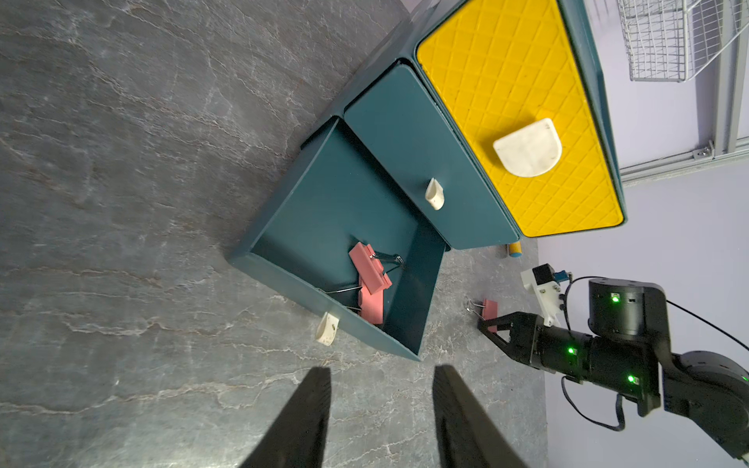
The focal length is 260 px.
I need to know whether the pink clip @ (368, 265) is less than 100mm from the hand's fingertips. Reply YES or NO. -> NO.
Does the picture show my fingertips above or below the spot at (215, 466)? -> Above.
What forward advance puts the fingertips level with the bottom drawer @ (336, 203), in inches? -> ~8.2in.
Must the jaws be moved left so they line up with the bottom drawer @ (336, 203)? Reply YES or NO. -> YES.
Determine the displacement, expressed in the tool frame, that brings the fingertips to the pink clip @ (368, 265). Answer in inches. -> Left 0.4in / down 2.7in / forward 6.8in.
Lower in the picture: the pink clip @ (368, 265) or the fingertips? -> The fingertips.
